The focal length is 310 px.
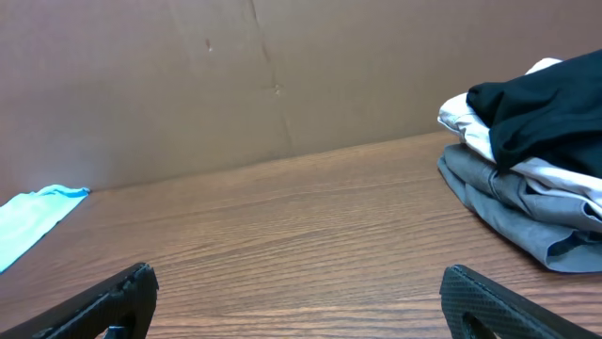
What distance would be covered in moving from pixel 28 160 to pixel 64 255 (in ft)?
1.180

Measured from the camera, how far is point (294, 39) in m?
0.558

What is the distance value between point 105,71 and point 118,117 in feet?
0.312

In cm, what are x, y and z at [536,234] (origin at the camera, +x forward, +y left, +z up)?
(28.2, -22.2, -6.1)

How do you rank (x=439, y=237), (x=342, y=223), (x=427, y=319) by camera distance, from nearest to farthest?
1. (x=427, y=319)
2. (x=439, y=237)
3. (x=342, y=223)

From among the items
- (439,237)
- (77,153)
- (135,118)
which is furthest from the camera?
(77,153)

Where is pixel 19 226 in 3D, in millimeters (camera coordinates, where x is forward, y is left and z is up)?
(630, 582, -121)

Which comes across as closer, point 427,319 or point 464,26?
point 427,319

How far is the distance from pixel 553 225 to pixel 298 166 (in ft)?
1.327

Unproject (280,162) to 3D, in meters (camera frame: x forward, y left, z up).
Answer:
(0.643, 0.037, 0.012)

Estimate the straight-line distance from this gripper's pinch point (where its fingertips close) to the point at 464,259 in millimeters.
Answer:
283

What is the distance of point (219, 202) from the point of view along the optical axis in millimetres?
544

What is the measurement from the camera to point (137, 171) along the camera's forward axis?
70.2 cm

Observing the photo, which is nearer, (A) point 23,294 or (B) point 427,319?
(B) point 427,319

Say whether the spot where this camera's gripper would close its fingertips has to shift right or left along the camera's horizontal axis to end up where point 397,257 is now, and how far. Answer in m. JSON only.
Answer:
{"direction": "right", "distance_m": 0.110}

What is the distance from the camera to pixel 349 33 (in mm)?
549

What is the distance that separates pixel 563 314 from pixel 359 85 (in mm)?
453

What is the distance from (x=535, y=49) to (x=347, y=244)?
0.504 m

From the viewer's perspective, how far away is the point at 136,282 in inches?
3.30

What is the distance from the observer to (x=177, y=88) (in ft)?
1.998

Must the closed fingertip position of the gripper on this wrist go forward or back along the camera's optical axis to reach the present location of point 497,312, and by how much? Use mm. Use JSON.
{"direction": "back", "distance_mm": 25}

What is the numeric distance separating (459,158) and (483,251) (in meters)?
0.140

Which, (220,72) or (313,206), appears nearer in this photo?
(313,206)

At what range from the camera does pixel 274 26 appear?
551 millimetres

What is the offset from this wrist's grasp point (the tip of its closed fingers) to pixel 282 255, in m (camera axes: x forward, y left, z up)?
(0.286, 0.019, -0.074)

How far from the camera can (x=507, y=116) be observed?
33.4 cm

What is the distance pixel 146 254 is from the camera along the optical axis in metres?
0.451
